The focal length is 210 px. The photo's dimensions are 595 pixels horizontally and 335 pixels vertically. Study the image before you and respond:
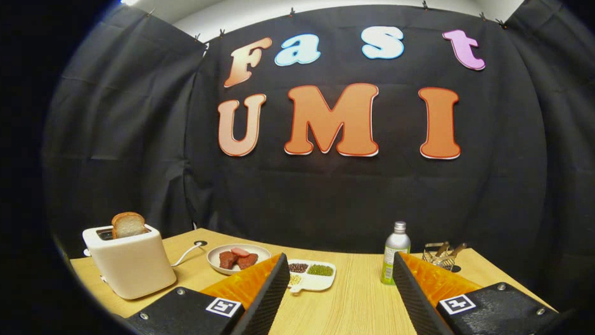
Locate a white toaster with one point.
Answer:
(129, 261)

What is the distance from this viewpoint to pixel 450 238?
1.925ft

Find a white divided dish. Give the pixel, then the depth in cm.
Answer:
[312, 276], 46.7 cm

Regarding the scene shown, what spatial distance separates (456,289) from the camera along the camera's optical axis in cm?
6.4

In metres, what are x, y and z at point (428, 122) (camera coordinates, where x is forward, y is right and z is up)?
(0.628, 0.461, 0.192)

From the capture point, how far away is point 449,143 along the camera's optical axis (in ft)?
1.96

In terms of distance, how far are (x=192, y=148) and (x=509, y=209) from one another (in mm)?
1600

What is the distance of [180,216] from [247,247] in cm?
66.6

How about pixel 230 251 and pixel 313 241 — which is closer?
pixel 230 251

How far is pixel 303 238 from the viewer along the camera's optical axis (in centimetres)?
83.5

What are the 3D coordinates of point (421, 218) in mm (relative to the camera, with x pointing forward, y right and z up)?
(638, 443, -217)

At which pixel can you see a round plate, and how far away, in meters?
[238, 258], 0.549 meters

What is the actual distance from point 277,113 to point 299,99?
12.1 cm

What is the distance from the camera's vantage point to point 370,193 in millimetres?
718

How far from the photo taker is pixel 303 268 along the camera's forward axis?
0.51m

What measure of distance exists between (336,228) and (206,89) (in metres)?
1.12

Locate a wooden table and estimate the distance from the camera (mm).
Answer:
(324, 321), 294 mm

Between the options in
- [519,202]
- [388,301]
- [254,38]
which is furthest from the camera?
[254,38]

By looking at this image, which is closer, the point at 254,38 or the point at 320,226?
the point at 320,226

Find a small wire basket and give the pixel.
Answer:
[446,259]

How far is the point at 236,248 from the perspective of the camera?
1.980ft

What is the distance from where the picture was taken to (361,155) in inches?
28.69
